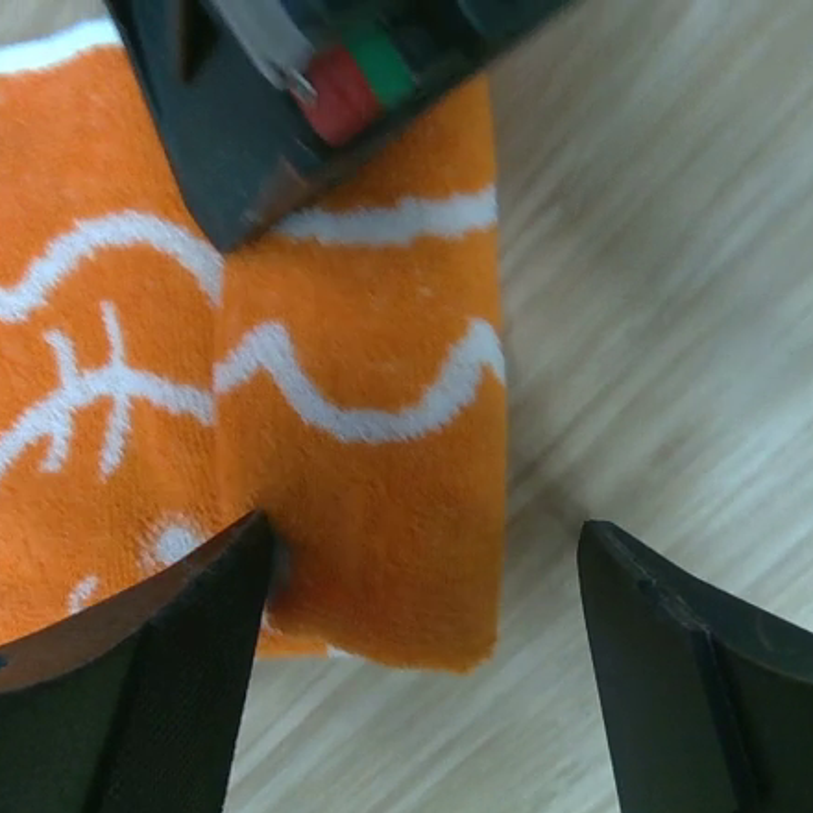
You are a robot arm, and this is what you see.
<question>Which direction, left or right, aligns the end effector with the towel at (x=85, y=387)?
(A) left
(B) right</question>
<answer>A</answer>
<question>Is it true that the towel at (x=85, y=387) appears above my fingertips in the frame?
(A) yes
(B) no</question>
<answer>A</answer>
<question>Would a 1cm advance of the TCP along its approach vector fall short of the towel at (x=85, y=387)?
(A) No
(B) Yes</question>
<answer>B</answer>
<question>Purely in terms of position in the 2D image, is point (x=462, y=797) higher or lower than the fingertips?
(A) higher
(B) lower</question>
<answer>B</answer>
